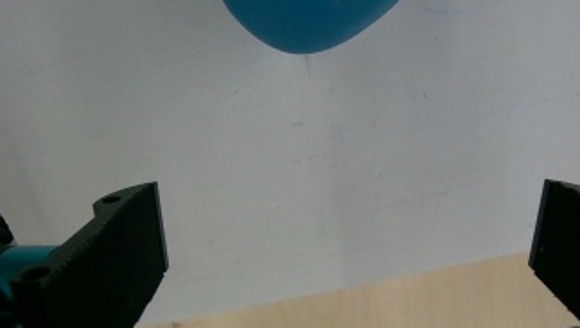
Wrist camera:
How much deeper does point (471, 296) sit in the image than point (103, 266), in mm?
248 mm

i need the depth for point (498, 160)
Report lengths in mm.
277 mm

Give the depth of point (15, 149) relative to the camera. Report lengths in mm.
273 mm

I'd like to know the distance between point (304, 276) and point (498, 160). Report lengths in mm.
171 mm

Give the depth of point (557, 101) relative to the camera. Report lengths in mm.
263 mm

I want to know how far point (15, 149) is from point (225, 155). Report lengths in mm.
143 mm

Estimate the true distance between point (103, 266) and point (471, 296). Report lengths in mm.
326 mm

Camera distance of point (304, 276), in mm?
311 mm

